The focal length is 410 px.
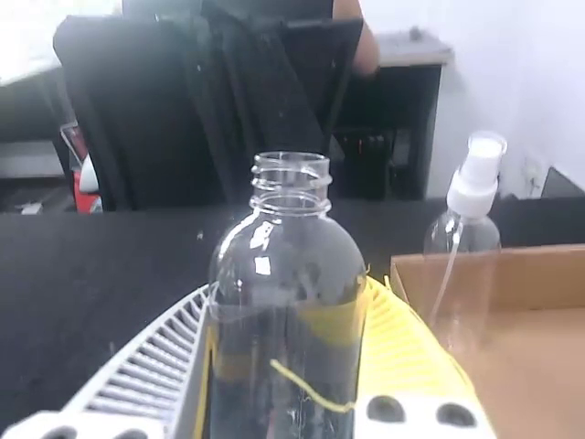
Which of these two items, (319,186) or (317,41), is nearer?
(319,186)

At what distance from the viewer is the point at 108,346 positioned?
305 mm

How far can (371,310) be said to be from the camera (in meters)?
0.111

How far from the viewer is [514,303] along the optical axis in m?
0.288

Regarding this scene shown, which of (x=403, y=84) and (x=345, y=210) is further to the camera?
(x=403, y=84)

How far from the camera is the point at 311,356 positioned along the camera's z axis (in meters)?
0.100

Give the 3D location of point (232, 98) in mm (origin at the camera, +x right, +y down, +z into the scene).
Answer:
(-69, -165, 591)

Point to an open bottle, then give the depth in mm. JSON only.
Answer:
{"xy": [288, 247], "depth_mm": 102}

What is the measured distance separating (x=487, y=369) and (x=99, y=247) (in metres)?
0.361

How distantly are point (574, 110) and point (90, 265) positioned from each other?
119.2 centimetres

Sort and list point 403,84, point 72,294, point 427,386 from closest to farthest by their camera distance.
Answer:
point 427,386 → point 72,294 → point 403,84

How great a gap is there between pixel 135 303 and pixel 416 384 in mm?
302

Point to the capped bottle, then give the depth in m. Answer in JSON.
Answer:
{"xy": [462, 242], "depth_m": 0.239}

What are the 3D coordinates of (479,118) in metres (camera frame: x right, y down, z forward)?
(0.726, -0.353, 1.533)

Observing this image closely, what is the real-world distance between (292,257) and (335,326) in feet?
0.064

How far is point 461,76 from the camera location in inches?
60.61

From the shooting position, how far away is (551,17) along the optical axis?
1123 millimetres

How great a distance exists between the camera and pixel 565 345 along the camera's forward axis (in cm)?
28.6

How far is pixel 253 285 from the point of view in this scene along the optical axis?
100mm
